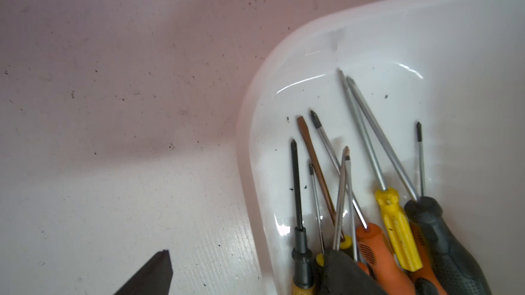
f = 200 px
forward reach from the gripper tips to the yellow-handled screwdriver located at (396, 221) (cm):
5.3
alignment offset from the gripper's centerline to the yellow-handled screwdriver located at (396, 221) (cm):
11.6 right, 2.7 down
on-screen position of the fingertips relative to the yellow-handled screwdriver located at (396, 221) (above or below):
below
